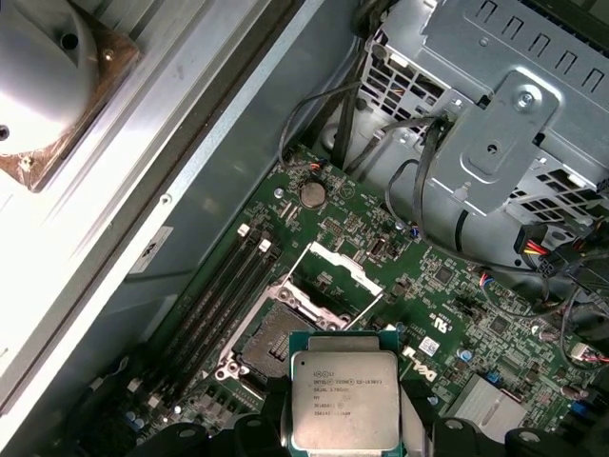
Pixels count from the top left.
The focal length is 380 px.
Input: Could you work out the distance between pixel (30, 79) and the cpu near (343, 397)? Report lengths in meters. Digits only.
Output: 0.312
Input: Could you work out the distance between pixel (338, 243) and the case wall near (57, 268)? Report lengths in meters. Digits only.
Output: 0.251
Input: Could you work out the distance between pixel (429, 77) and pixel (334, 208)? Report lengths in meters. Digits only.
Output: 0.119
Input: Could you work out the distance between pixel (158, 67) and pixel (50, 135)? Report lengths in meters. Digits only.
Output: 0.111
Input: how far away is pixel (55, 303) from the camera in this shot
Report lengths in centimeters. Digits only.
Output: 15.6
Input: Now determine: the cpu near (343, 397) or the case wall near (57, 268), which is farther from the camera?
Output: case wall
